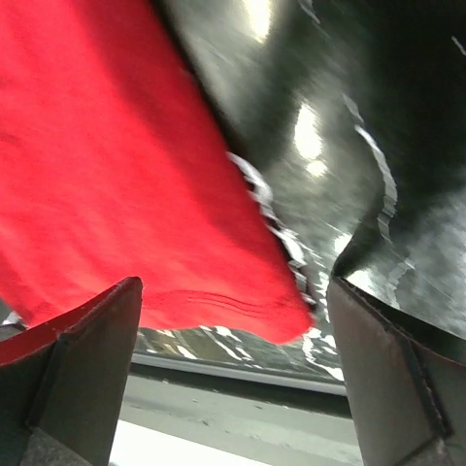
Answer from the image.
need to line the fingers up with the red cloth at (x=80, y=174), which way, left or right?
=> Left, no doubt.
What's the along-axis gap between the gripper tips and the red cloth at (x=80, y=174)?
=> Estimated 4.3 cm.
